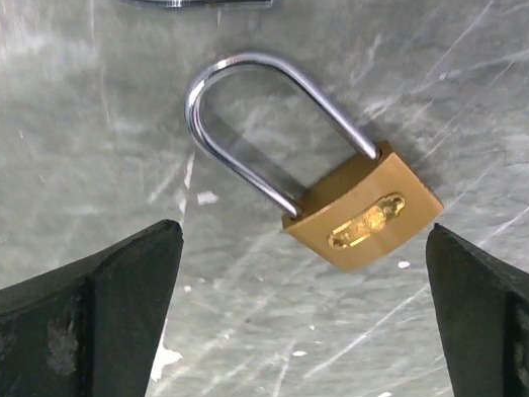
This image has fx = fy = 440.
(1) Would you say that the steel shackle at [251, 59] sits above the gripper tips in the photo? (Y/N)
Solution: Y
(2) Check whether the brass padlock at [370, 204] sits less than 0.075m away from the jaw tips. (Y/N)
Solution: Y
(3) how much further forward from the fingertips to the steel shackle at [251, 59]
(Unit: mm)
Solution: 43mm
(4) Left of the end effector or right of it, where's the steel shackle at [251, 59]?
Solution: Left
